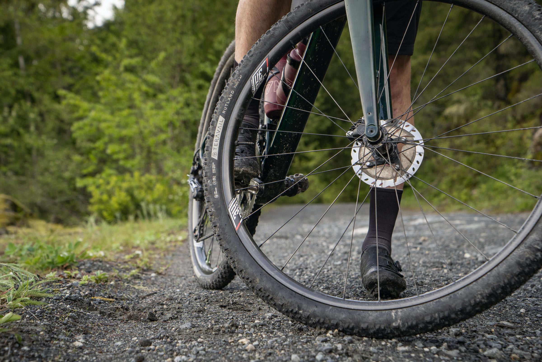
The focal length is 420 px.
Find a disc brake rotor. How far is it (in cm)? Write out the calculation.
Position in the image: (401, 159)
Opposite edges: (359, 177), (421, 135)
Apparent span = √((421 - 359)² + (177 - 135)²) = 75 px
Actual span ≈ 15.2 cm
Distance from the camera = focal length · actual span / apparent span = 420 · 15.2 / 75 = 85.1 cm
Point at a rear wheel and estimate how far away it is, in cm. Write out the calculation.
Position in the image: (198, 215)
Opposite edges: (202, 287), (233, 41)
Apparent span = √((233 - 202)² + (287 - 41)²) = 248 px
Actual span ≈ 75.1 cm
Distance from the camera = focal length · actual span / apparent span = 420 · 75.1 / 248 = 127.2 cm
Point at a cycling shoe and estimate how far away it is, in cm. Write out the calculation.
Position in the image: (381, 273)
Opposite edges: (366, 248), (396, 297)
Apparent span = √((396 - 366)² + (297 - 248)²) = 57 px
Actual span ≈ 11.9 cm
Distance from the camera = focal length · actual span / apparent span = 420 · 11.9 / 57 = 87.7 cm
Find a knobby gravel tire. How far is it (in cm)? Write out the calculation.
Position in the image: (205, 123)
Opposite edges: (207, 288), (231, 43)
Apparent span = √((231 - 207)² + (288 - 43)²) = 246 px
Actual span ≈ 74.2 cm
Distance from the camera = focal length · actual span / apparent span = 420 · 74.2 / 246 = 126.7 cm
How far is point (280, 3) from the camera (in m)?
0.964
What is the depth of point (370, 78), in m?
0.797
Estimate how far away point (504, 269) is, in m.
0.654
